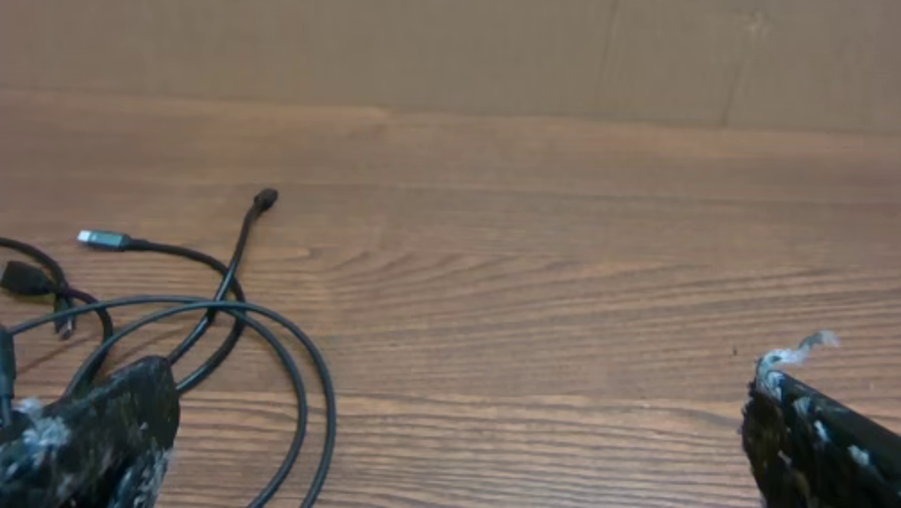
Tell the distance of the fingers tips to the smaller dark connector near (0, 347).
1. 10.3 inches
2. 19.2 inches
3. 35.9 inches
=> 1. 10.3 inches
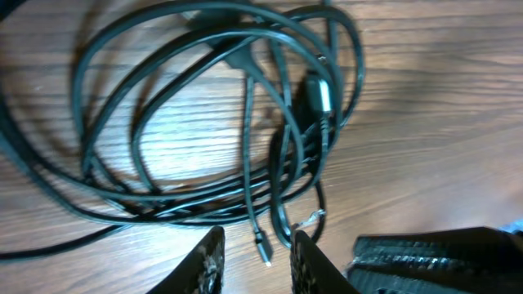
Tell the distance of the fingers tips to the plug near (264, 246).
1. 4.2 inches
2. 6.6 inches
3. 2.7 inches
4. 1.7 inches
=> 1. 4.2 inches
